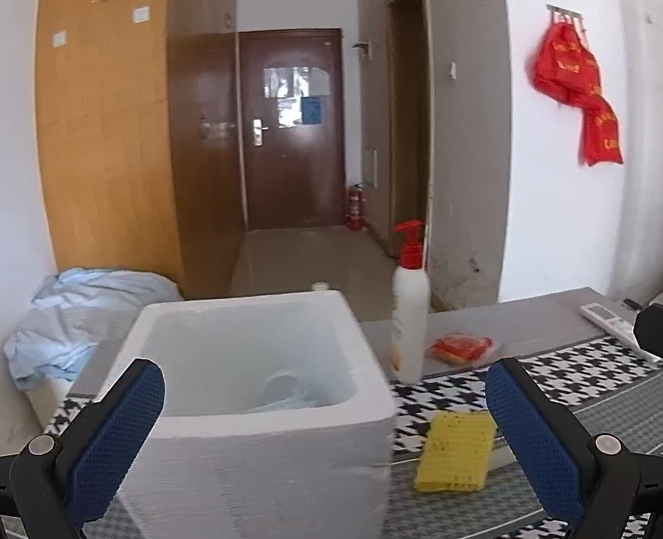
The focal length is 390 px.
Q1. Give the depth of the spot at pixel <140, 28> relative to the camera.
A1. The camera is separated from the spot at pixel <140, 28> by 1067 millimetres.

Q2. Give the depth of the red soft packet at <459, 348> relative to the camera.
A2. The camera is separated from the red soft packet at <459, 348> by 494 millimetres.

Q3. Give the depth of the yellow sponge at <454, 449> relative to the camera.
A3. The camera is separated from the yellow sponge at <454, 449> by 326 millimetres.

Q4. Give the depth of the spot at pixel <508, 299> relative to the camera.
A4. The camera is separated from the spot at pixel <508, 299> by 1526 millimetres.

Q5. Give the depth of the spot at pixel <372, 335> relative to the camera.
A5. The camera is separated from the spot at pixel <372, 335> by 578 millimetres.

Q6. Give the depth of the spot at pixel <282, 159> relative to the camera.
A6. The camera is separated from the spot at pixel <282, 159> by 3687 millimetres.

